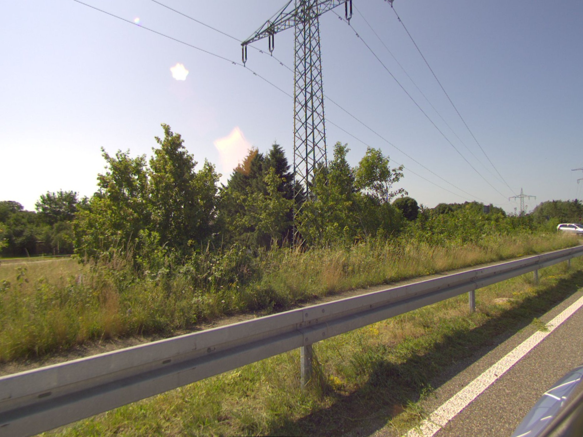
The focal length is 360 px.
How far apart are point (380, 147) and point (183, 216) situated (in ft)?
58.9

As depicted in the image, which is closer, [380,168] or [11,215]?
[380,168]

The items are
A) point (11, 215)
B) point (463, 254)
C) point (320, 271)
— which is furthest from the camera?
point (11, 215)

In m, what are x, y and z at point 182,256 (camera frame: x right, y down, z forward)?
(-2.51, 0.83, 8.12)

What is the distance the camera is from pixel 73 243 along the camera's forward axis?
8817 millimetres

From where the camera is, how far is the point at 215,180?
10918 mm

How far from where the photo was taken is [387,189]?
2329 centimetres

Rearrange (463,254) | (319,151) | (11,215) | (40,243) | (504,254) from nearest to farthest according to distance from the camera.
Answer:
(463,254) → (504,254) → (319,151) → (40,243) → (11,215)

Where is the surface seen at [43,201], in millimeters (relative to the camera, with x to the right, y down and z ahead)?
(-52805, -3462, 73429)

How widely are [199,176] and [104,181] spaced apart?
2.43 meters

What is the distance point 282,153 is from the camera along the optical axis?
44423 mm

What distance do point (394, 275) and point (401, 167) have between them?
47.7 feet

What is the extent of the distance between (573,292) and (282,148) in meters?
38.2

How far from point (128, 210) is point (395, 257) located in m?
8.75

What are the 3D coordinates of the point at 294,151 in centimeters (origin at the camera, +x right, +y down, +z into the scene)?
(26, -527, 2955)

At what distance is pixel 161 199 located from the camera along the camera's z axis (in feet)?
27.6

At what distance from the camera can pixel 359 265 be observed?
10.7 m

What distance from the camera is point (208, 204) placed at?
975 cm

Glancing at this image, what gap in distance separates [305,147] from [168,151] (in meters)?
22.3

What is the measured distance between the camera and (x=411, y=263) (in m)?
11.8

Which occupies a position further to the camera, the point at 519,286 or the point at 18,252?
the point at 18,252

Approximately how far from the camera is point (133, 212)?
8.49 m

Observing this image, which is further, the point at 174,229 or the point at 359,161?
the point at 359,161
